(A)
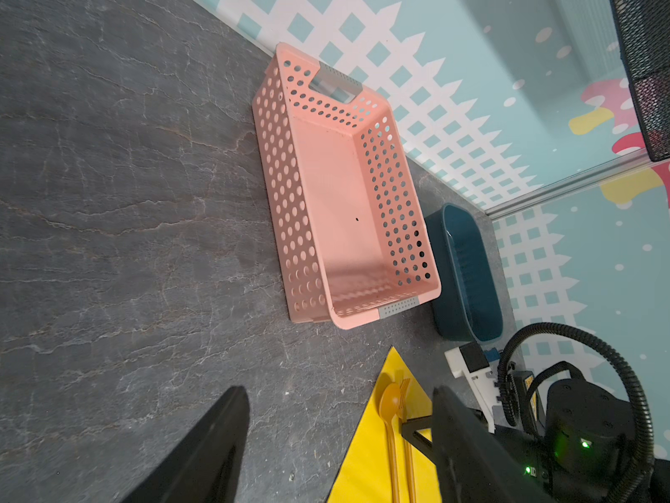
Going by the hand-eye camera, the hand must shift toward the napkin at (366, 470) down.
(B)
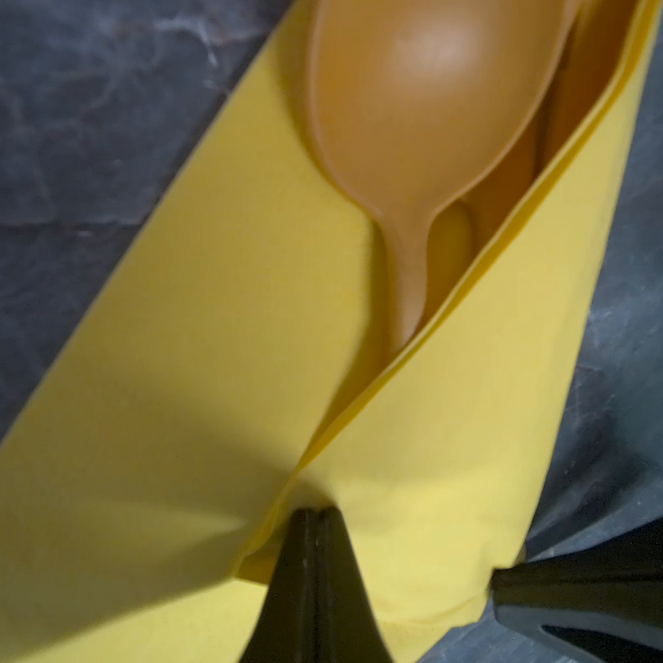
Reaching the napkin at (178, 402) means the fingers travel 25 mm left, 43 mm up and 4 mm back.
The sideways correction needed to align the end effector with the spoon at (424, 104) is 19 mm right.
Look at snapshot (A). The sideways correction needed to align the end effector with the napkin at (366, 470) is 35 mm right.
